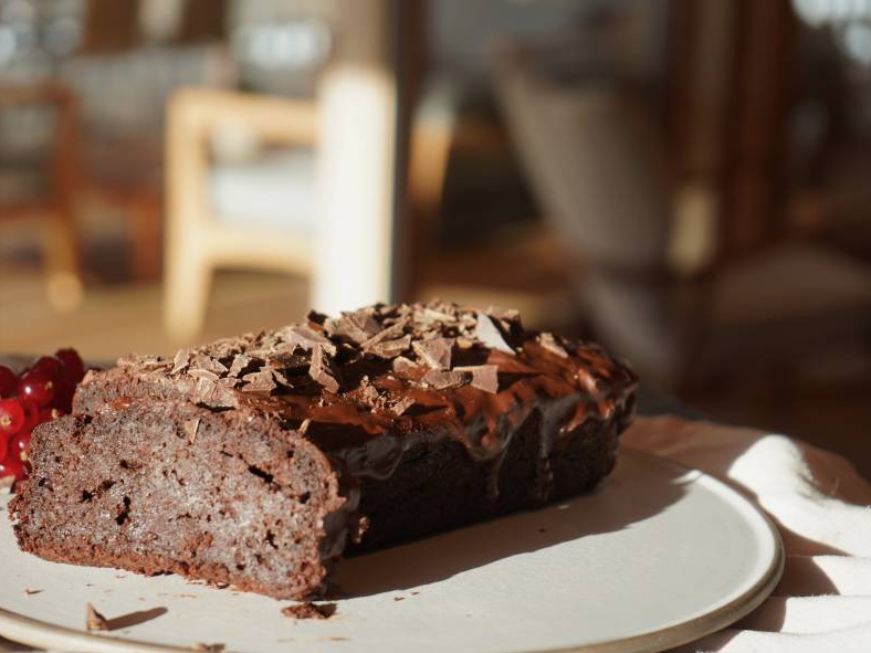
- Of the two, the red currant cluster at (9,417) and the ceramic plate at (392,594), which one is farther back?
- The red currant cluster
- Quick one: depth of the chocolate loaf cake at (319,444)? Report lengths in meters. No need to be exact.
- 0.54 m
- Estimate the depth separation of the spot at (604,408) relative to the spot at (318,503). Report lengths in meters. No need to be exact.
- 0.10 m
- Where along the depth axis is the spot at (533,407), counting from the camera? Report lengths in meters. No need to be exact.
- 0.61 m
